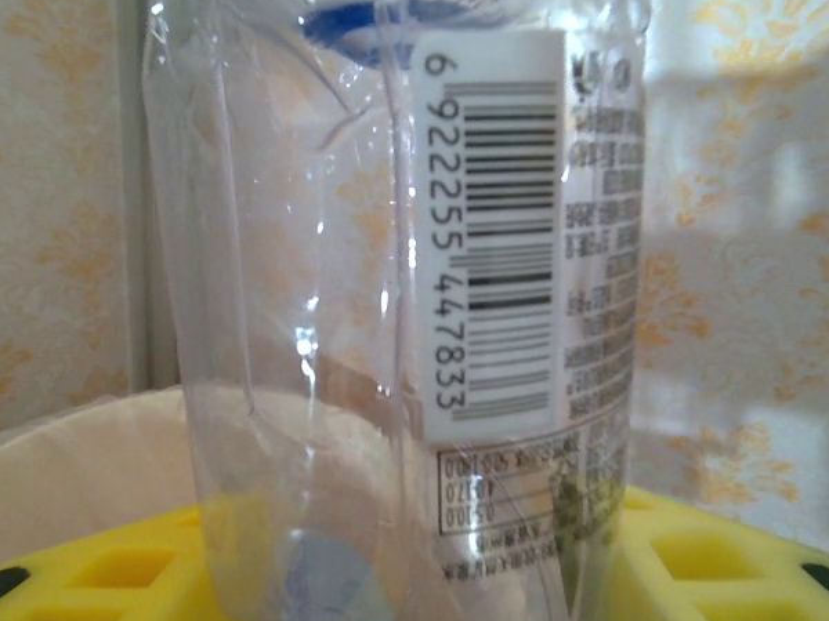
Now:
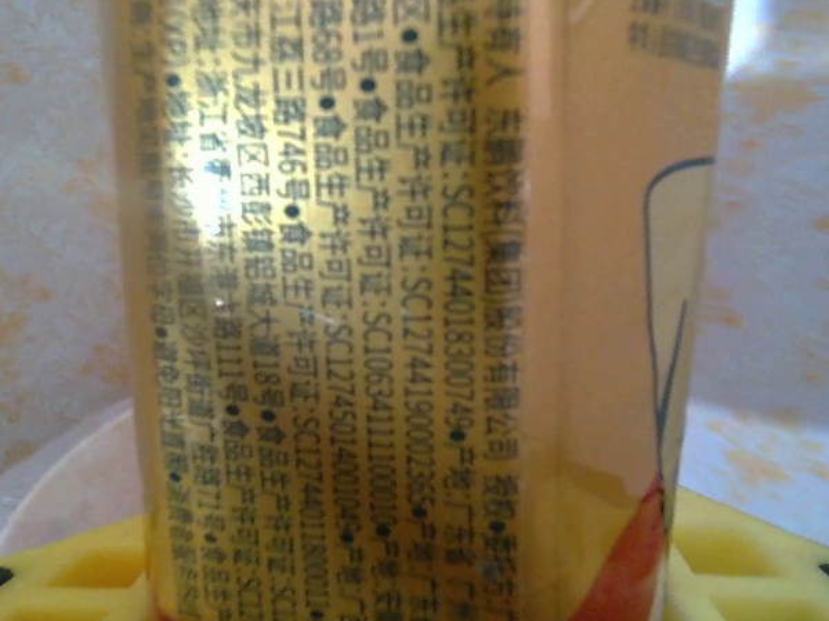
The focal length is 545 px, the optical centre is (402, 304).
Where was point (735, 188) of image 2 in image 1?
[716, 176]
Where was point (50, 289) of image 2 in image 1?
out of view
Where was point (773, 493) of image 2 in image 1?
[737, 511]
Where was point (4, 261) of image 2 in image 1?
out of view
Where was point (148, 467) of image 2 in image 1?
moved
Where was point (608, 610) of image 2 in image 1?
on the gripper
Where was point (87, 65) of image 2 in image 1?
out of view
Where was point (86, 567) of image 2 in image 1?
on the gripper
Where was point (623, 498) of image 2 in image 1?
moved
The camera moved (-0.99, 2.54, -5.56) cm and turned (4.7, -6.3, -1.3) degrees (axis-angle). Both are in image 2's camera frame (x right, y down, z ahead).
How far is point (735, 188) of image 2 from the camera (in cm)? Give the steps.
Same point in image 1: (716, 176)
Lens distortion: small
With the camera's turn undone = (716, 176) rotated by (-4.7, 6.3, 1.3) degrees = (798, 223)
Shift in x = 798 - 735 = 63 px
Pixels from centre = 798 - 402 = 396 px
Depth = (focal length * move right - pixels from centre * move ahead) / shift = (545 * (-0.99) - 396 * (-5.56)) / 63 = (-539.55 - (-2201.76)) / 63 = 1662.21 / 63 = 26.4 cm
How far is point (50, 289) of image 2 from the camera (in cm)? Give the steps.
Same point in image 1: out of view, so can't triangulate
Depth ~ 31.7 cm
